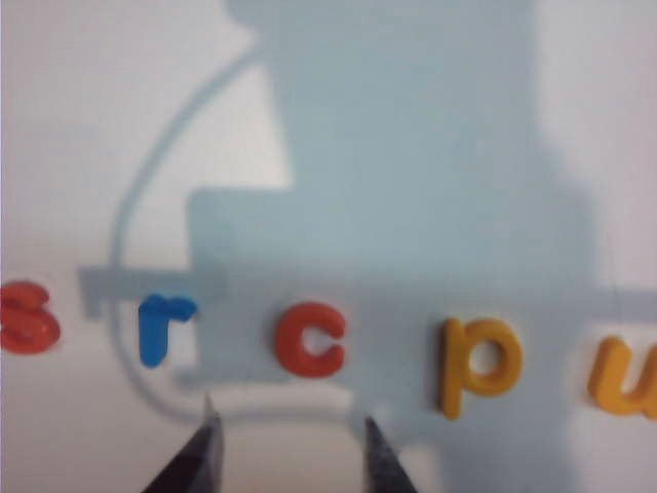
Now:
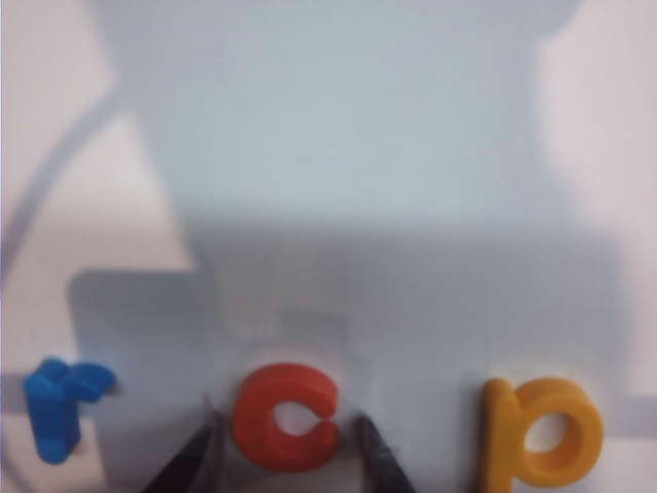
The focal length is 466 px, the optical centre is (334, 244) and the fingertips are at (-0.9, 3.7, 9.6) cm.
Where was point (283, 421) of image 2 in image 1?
[308, 342]
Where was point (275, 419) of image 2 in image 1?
[303, 339]
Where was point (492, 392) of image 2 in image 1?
[448, 327]
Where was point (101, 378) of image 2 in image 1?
[187, 308]
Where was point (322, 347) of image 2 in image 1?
[337, 291]
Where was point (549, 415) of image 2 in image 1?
[485, 342]
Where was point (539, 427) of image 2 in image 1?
[478, 351]
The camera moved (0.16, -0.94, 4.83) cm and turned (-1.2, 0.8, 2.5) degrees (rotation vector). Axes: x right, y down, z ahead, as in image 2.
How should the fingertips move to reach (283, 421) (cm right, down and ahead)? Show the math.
Same point in image 1: (308, 342)
Lens distortion: small
Without the rotation = (308, 342) rotated by (1.2, -0.8, -2.5) degrees = (306, 333)
Parallax in y = 333 - 421 = -88 px
Pixels from centre = 333 - 244 = 89 px
Depth = (focal length * move down - pixels from centre * move ahead) / parallax = (466 * (-0.94) - 89 * 4.83) / (-88) = (-438.04 - 429.87) / (-88) = -867.91 / (-88) = 9.9 cm
Right of the camera = (x - centre x) * depth / focal length = (283 - 334) * 9.9 / 466 = -1.1 cm
Down from the camera = (y - centre y) * depth / focal length = (421 - 244) * 9.9 / 466 = 3.8 cm
From the fingertips = (right, down, depth) - fingertips = (-1.1, 3.8, 9.9) - (-0.9, 3.7, 9.6) = (-0.2, 0.1, 0.3) cm
Between the fingers? yes
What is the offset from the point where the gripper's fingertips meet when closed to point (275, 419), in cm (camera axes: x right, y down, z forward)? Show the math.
Same point in image 1: (303, 339)
Lens distortion: small
Without the rotation = (303, 339) rotated by (1.2, -0.8, -2.5) degrees = (301, 330)
Parallax in y = 330 - 419 = -89 px
Pixels from centre = 330 - 244 = 86 px
Depth = (focal length * move down - pixels from centre * move ahead) / parallax = (466 * (-0.94) - 86 * 4.83) / (-89) = (-438.04 - 415.38) / (-89) = -853.42 / (-89) = 9.6 cm
Right of the camera = (x - centre x) * depth / focal length = (275 - 334) * 9.6 / 466 = -1.2 cm
Down from the camera = (y - centre y) * depth / focal length = (419 - 244) * 9.6 / 466 = 3.6 cm
From the fingertips = (right, down, depth) - fingertips = (-1.2, 3.6, 9.6) - (-0.9, 3.7, 9.6) = (-0.3, -0.1, 0.0) cm
Between the fingers? yes
